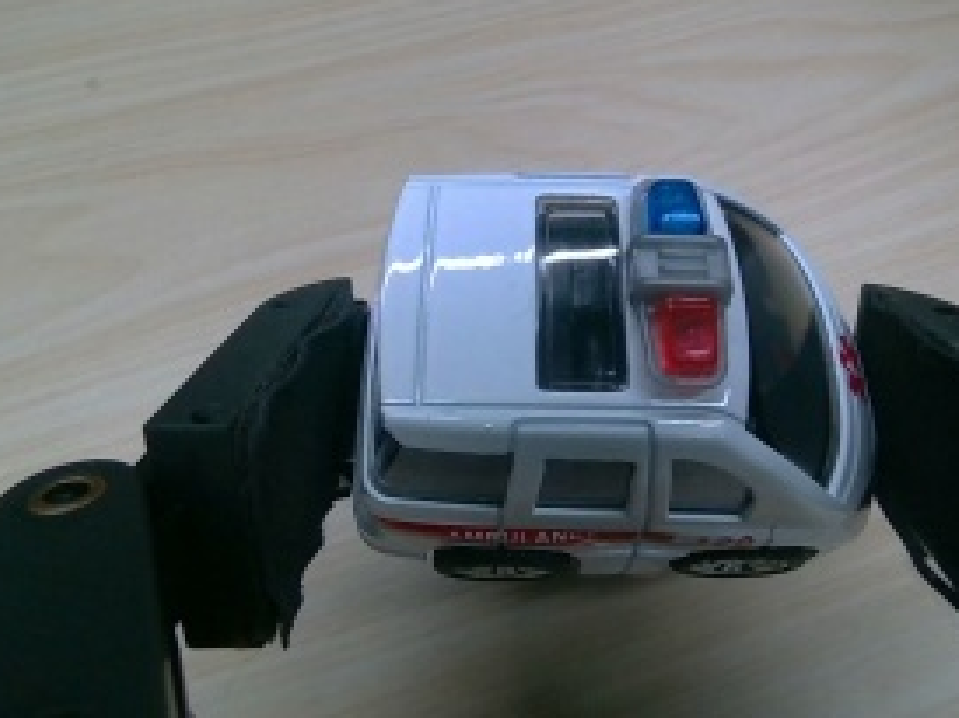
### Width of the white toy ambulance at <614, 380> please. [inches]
2.1 in

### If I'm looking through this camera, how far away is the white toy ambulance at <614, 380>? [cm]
7.4 cm

